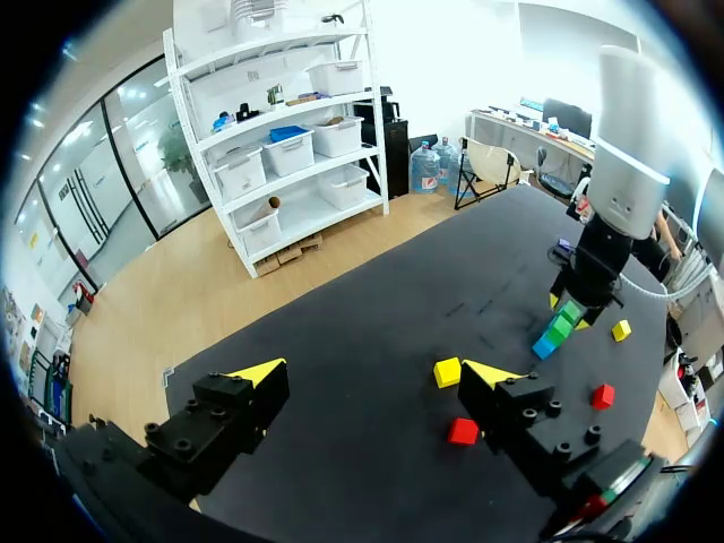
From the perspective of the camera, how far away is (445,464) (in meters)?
0.22

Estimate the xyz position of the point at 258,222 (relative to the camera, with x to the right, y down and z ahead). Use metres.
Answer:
(-0.682, -0.324, 1.283)

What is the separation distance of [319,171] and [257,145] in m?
0.43

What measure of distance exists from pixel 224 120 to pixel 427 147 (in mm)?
1603

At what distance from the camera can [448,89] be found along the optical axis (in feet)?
6.18

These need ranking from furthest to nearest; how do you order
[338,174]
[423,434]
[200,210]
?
[200,210]
[338,174]
[423,434]

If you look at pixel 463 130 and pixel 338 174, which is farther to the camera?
pixel 463 130

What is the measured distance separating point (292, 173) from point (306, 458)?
1363mm

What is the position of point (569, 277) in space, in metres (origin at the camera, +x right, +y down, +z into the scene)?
(0.253, 0.001, 0.229)

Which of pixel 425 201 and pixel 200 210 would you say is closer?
pixel 425 201

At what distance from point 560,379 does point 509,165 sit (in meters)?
1.44

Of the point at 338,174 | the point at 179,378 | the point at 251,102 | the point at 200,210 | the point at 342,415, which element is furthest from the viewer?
the point at 200,210

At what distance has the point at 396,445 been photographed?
243 mm

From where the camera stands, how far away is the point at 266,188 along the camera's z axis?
3.887 feet

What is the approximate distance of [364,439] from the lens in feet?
0.82

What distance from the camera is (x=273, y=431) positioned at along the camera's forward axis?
25.7cm

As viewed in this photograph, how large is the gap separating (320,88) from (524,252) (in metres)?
1.37

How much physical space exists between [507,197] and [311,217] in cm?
130.6

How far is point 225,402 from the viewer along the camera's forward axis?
0.06 m

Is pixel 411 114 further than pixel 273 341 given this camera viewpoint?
Yes

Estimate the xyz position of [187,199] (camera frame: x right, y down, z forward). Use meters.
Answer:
(-2.152, -0.893, 2.038)

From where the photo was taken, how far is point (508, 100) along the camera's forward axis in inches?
89.09

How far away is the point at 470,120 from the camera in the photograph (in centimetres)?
223.9
